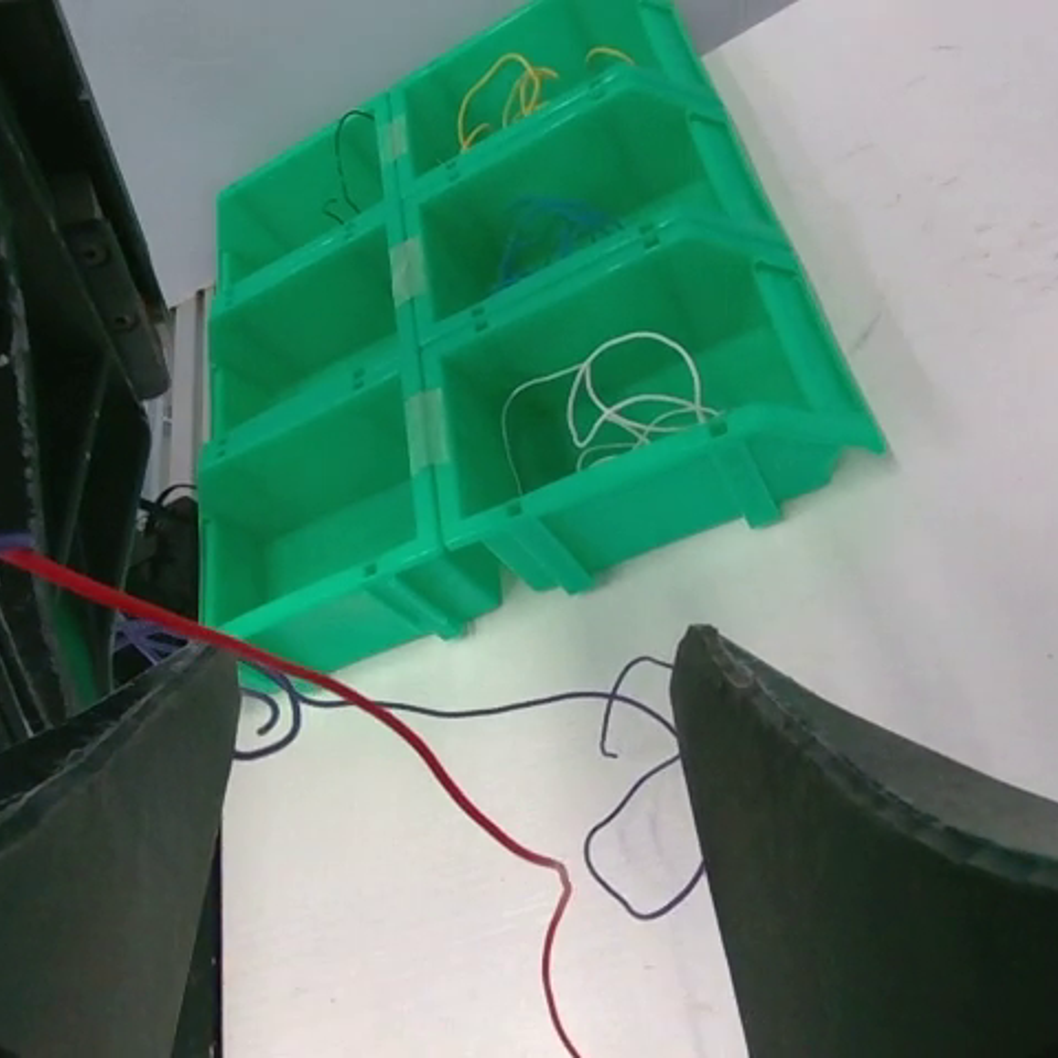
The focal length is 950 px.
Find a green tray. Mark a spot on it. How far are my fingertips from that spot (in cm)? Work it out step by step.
Where the fingertips would meet: at (456, 652), depth: about 14.9 cm
Green tray: at (699, 285), depth: about 44.8 cm
Forward = object depth - fingertip depth = 44.8 - 14.9 = 29.9 cm
Right of the fingertips: about 11.2 cm
Down from the fingertips: about -13.7 cm
Straight-line distance = sqrt(forward^2 + right^2 + down^2) = sqrt(29.9^2 + 11.2^2 + (-13.7)^2) = 34.7 cm
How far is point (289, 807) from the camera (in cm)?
48.7
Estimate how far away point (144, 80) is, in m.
0.65
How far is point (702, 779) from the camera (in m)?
0.13
